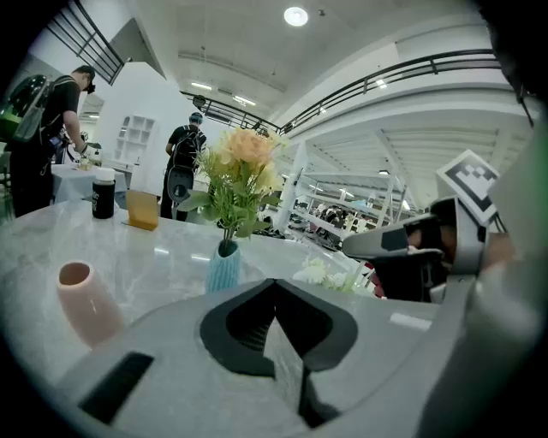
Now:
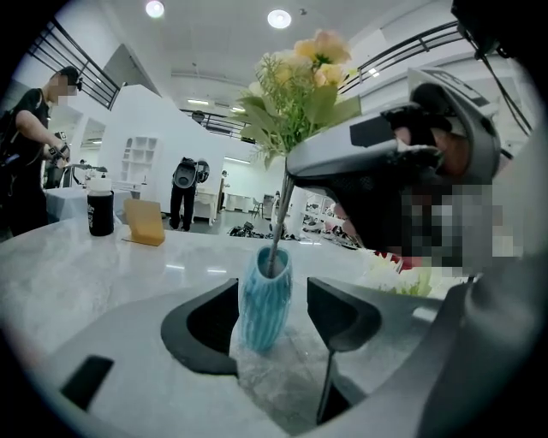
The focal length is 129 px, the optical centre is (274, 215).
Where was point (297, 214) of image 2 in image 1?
[285, 211]
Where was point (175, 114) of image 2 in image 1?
[176, 97]
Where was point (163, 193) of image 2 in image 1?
[155, 176]
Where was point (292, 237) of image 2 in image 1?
[277, 232]
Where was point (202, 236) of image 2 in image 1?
[191, 225]
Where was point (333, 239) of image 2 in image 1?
[315, 238]
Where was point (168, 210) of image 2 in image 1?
[159, 194]
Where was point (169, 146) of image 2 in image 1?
[166, 129]
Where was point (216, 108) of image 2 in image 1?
[218, 94]
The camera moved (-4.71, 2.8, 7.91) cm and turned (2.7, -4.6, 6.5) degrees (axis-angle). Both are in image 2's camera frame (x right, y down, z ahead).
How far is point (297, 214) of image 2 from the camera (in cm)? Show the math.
Same point in image 1: (285, 211)
Lens distortion: small
Corrected for the turn = (285, 211) rotated by (-2.7, 4.6, -6.5) degrees = (295, 215)
Parallax in x = 295 − 297 = -2 px, too small to triangulate
Depth by eye ≈ 279.6 cm
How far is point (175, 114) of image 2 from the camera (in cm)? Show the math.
Same point in image 1: (176, 97)
Lens distortion: too large to triangulate
Depth by eye ≈ 229.0 cm
